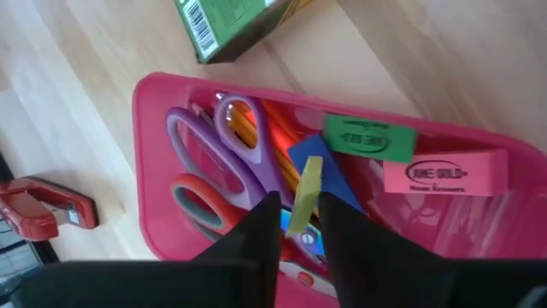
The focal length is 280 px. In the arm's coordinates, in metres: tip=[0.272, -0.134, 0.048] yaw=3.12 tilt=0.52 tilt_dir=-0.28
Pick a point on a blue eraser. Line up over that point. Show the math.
Blue eraser: pixel (336, 185)
Spot straight below the gripper: (333, 177)
Error right in the image ≈ 0.001 m
Error up in the image ≈ -0.004 m
Image right, in the arm's axes = (cos(yaw), sin(yaw)) = (cos(3.12), sin(3.12)) = (-1.000, 0.022)
Image up, in the arm's axes = (-sin(yaw), cos(yaw)) = (-0.022, -1.000)
Move = error right × image right + error up × image up = 0.001 × (-1.000, 0.022) + (-0.004) × (-0.022, -1.000) = (-0.001, 0.004) m
Target = tip + move = (0.272, -0.134) + (-0.001, 0.004) = (0.271, -0.130) m
Distance to move = √((-0.001)² + 0.004²) = 0.004 m
Lined up already (within 0.02 m)? 0.004 < 0.02, so yes
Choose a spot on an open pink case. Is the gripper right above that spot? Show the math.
Open pink case: pixel (479, 231)
Spot straight below the gripper: (333, 177)
Error right in the image ≈ 0.067 m
Error up in the image ≈ -0.021 m
Image right, in the arm's axes = (cos(yaw), sin(yaw)) = (cos(3.12), sin(3.12)) = (-1.000, 0.022)
Image up, in the arm's axes = (-sin(yaw), cos(yaw)) = (-0.022, -1.000)
Move = error right × image right + error up × image up = 0.067 × (-1.000, 0.022) + (-0.021) × (-0.022, -1.000) = (-0.067, 0.022) m
Target = tip + move = (0.272, -0.134) + (-0.067, 0.022) = (0.205, -0.112) m
Distance to move = √((-0.067)² + 0.022²) = 0.071 m
Lined up (within 0.02 m)? 0.071 ≥ 0.02, so no
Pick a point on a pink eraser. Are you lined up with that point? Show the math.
Pink eraser: pixel (451, 174)
Spot straight below the gripper: (333, 177)
Error right in the image ≈ 0.053 m
Error up in the image ≈ 0.007 m
Image right, in the arm's axes = (cos(yaw), sin(yaw)) = (cos(3.12), sin(3.12)) = (-1.000, 0.022)
Image up, in the arm's axes = (-sin(yaw), cos(yaw)) = (-0.022, -1.000)
Move = error right × image right + error up × image up = 0.053 × (-1.000, 0.022) + 0.007 × (-0.022, -1.000) = (-0.053, -0.006) m
Target = tip + move = (0.272, -0.134) + (-0.053, -0.006) = (0.219, -0.140) m
Distance to move = √((-0.053)² + (-0.006)²) = 0.053 m
Lined up (within 0.02 m)? 0.053 ≥ 0.02, so no
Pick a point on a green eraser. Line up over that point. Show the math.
Green eraser: pixel (367, 139)
Spot straight below the gripper: (333, 177)
Error right in the image ≈ 0.015 m
Error up in the image ≈ 0.020 m
Image right, in the arm's axes = (cos(yaw), sin(yaw)) = (cos(3.12), sin(3.12)) = (-1.000, 0.022)
Image up, in the arm's axes = (-sin(yaw), cos(yaw)) = (-0.022, -1.000)
Move = error right × image right + error up × image up = 0.015 × (-1.000, 0.022) + 0.020 × (-0.022, -1.000) = (-0.015, -0.020) m
Target = tip + move = (0.272, -0.134) + (-0.015, -0.020) = (0.257, -0.154) m
Distance to move = √((-0.015)² + (-0.020)²) = 0.025 m
Lined up already (within 0.02 m)? 0.025 ≥ 0.02, so no
